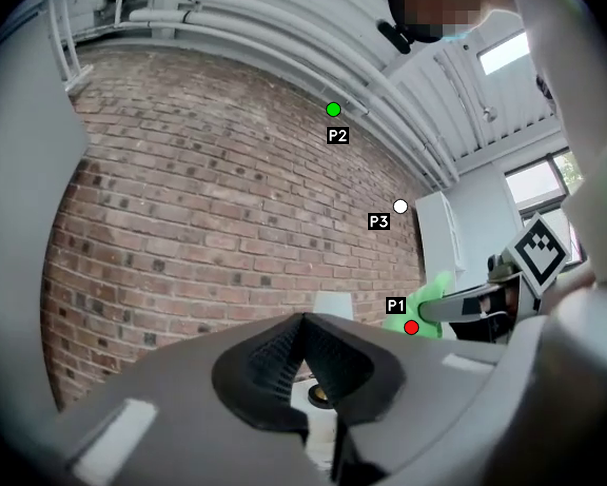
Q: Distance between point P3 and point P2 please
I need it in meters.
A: The vector from point P3 to point P2 has a length of 1.05 m.
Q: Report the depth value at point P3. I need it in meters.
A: In camera coordinates, point P3 has a depth of 1.30 m.
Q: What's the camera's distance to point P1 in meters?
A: From the lens, point P1 is about 0.17 m away.
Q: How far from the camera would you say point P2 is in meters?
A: Point P2 appears at a camera distance of 1.11 m.
